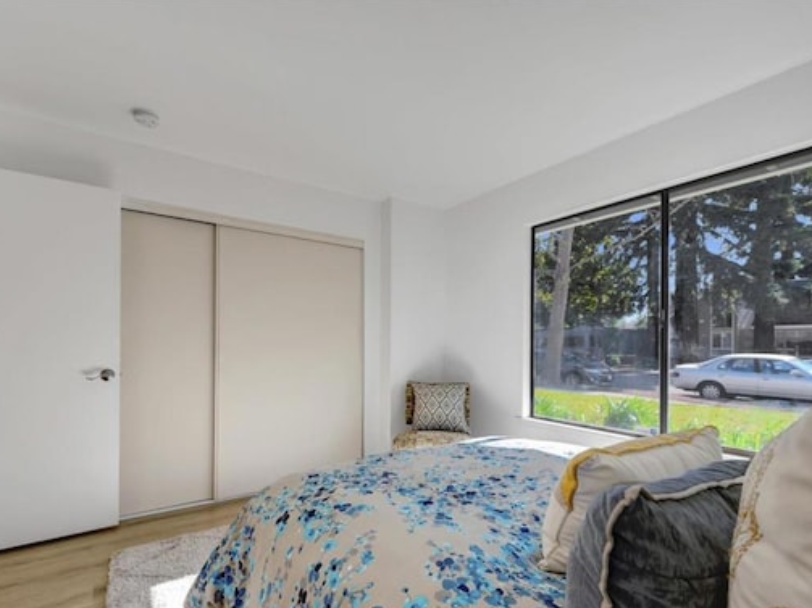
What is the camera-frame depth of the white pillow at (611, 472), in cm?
82.6
